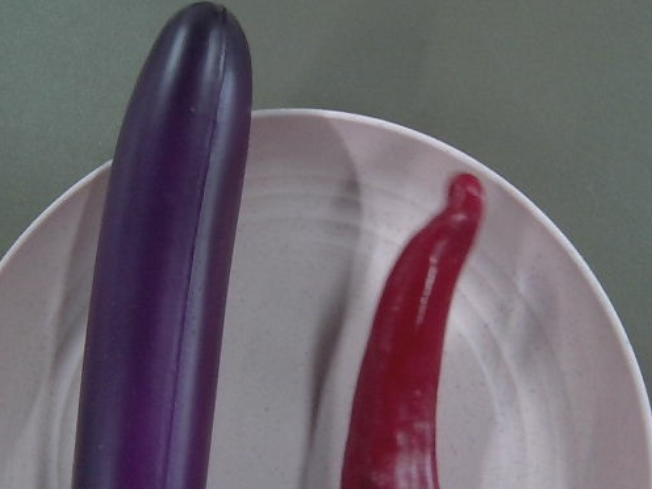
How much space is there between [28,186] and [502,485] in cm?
21.6

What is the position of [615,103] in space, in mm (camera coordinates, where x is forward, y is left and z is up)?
(238, -112, 54)

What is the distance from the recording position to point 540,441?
20.2cm

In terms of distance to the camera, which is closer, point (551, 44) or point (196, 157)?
point (196, 157)

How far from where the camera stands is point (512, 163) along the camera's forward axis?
23.6cm

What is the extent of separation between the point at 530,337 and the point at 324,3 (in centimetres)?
16.0

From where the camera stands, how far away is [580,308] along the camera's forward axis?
0.197 meters

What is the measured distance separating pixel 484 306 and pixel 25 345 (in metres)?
0.164

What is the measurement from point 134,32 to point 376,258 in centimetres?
14.7

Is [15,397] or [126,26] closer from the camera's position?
[15,397]

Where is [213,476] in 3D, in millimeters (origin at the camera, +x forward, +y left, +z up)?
(212, 39, -82)

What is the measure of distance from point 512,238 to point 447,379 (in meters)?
0.053

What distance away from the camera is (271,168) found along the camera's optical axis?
22.7 cm

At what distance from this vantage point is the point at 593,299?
19.4cm

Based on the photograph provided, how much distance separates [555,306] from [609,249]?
39 mm

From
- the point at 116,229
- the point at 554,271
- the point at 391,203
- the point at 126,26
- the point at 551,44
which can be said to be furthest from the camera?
the point at 126,26

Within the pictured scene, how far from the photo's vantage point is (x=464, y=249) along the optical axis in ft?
0.709

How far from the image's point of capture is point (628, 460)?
0.614 ft

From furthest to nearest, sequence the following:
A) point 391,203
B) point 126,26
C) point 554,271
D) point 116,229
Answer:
point 126,26
point 391,203
point 554,271
point 116,229

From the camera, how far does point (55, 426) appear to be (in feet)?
0.718

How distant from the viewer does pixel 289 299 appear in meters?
0.225

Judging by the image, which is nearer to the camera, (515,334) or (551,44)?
(515,334)

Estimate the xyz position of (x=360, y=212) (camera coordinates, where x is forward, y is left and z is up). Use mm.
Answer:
(227, -13, 12)
